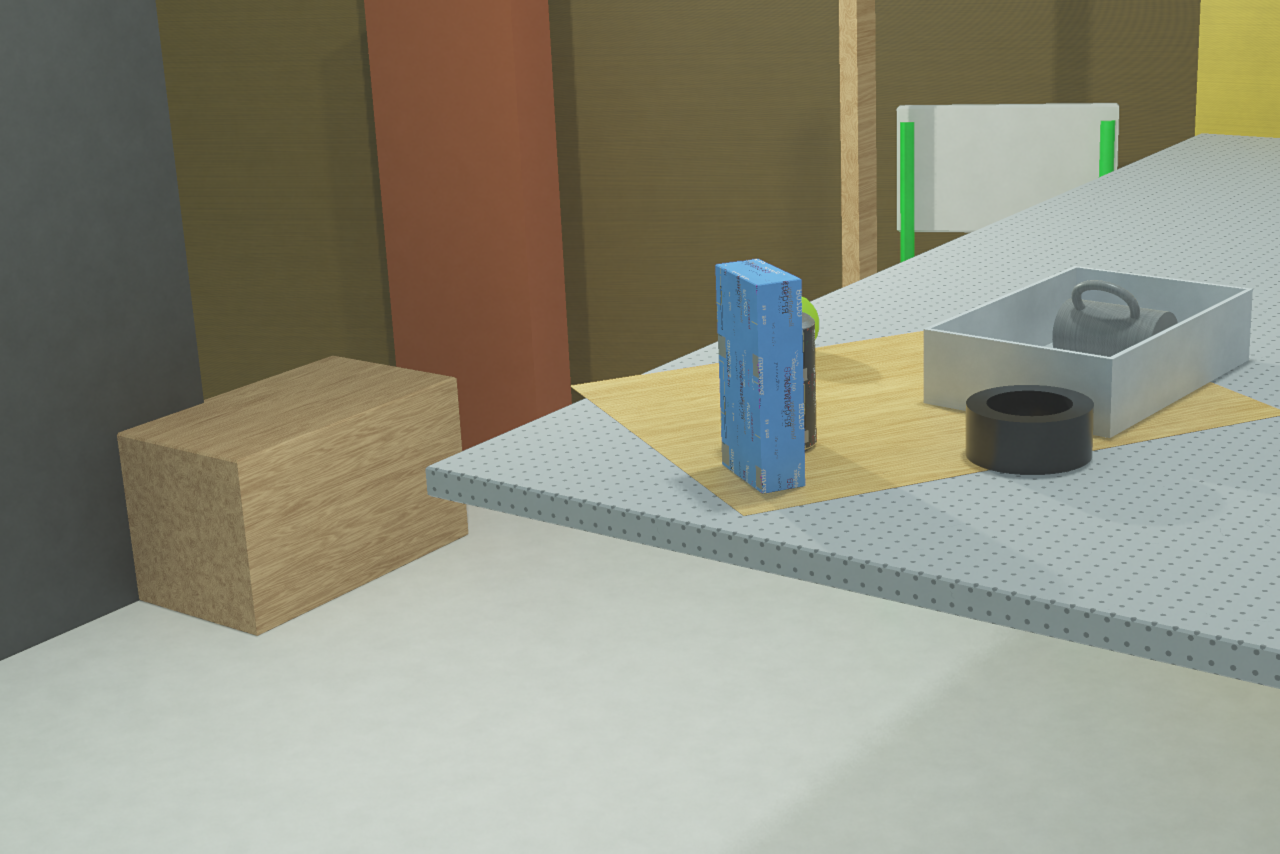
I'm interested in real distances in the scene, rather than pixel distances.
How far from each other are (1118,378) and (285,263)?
3.314 m

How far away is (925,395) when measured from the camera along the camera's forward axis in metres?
1.877

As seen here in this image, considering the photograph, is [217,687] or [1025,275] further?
[217,687]

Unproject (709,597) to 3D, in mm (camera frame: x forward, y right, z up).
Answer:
(3635, 131, -323)

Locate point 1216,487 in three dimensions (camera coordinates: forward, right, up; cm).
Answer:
(162.3, 48.7, -5.1)

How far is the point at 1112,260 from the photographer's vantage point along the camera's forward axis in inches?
94.74

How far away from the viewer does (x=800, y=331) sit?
162.5cm

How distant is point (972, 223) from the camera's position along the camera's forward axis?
3.775m

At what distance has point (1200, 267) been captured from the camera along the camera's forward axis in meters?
2.352

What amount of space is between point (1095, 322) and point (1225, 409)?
0.169 m

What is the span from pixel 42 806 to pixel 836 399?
5.468ft

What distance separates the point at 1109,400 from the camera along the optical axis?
1745mm

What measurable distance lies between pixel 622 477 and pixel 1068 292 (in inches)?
24.31

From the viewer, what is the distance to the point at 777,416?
1640mm

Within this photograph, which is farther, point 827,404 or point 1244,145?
point 1244,145

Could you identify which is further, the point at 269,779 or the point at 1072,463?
the point at 269,779

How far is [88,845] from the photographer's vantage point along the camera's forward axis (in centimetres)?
285.5
